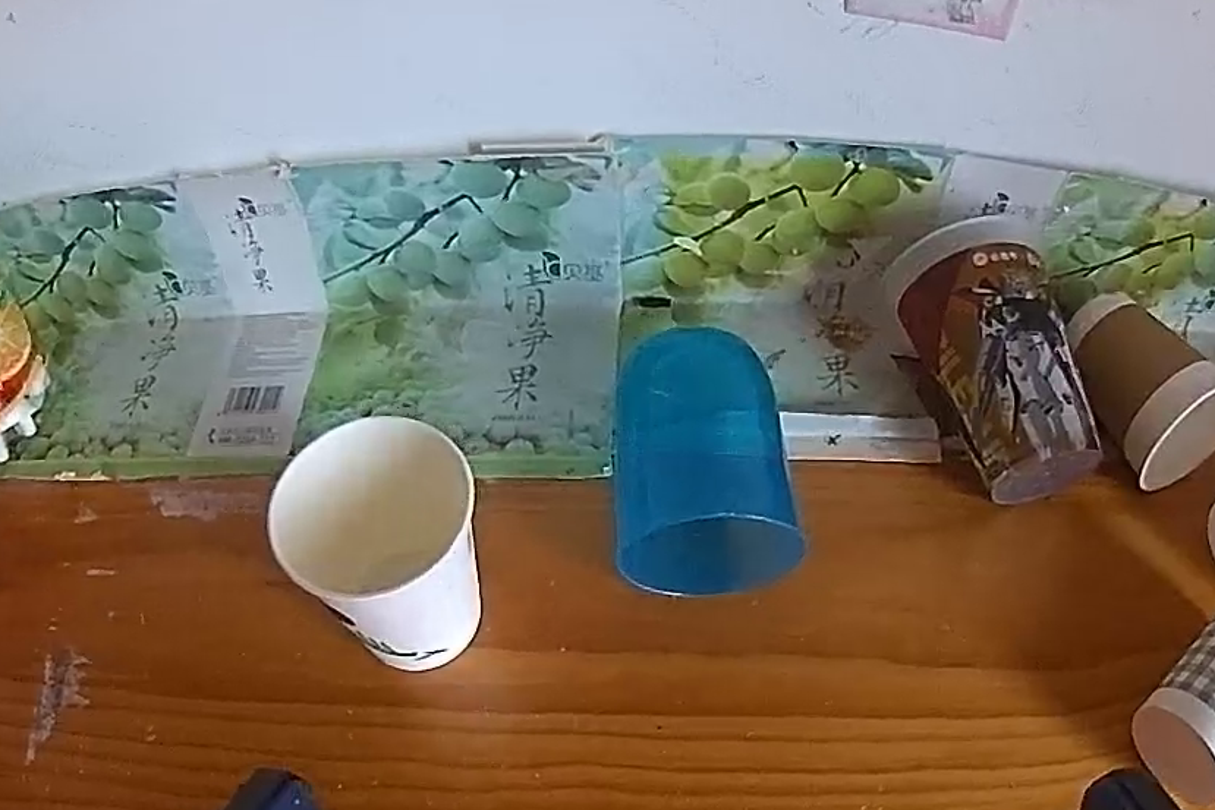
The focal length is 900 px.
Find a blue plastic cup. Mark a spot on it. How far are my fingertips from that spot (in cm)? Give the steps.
Where the fingertips would meet: at (691, 752), depth ~ 13.1 cm
Blue plastic cup: at (702, 465), depth ~ 33.5 cm
Forward = object depth - fingertip depth = 33.5 - 13.1 = 20.4 cm
Right of the fingertips ~ 0.4 cm
Down from the fingertips ~ -5.5 cm
Distance = sqrt(forward**2 + right**2 + down**2) = sqrt(20.4**2 + 0.4**2 + (-5.5)**2) = 21.1 cm
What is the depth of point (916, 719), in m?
0.347
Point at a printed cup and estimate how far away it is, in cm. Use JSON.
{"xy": [1007, 369], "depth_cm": 36.7}
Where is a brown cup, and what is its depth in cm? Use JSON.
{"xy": [1157, 406], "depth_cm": 37.2}
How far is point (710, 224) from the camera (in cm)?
41.8
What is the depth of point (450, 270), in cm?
43.2
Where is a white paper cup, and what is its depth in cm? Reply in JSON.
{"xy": [380, 538], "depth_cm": 31.4}
